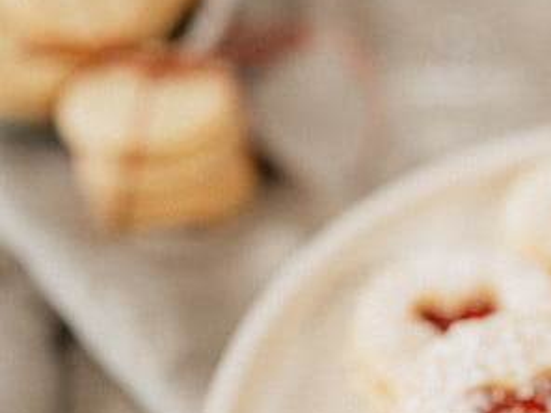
Q: Assess if the surface at (103, 79) is at a larger distance from the camera than the surface at (395, 302).
a. No
b. Yes
A: b.
Q: Please tell me the depth of the surface at (136, 257) as seen from the camera.
a. 36 centimetres
b. 75 centimetres
c. 107 centimetres
d. 52 centimetres
A: d.
Q: How far is the stack of cookies at pixel (159, 140) from where the picture was taken?
a. 30 centimetres
b. 17 centimetres
c. 91 centimetres
d. 52 centimetres
A: d.
Q: does the surface at (417, 53) sit further than 80 centimetres away from the lens
a. No
b. Yes
A: a.
Q: How far apart, point to point, are the stack of cookies at pixel (159, 140) and the surface at (417, 53)?
a. 20 centimetres
b. 13 centimetres
A: b.
Q: Now find how far the surface at (136, 257) is from the surface at (103, 79).
a. 5 centimetres
b. 11 centimetres
c. 2 centimetres
d. 1 centimetre
A: a.
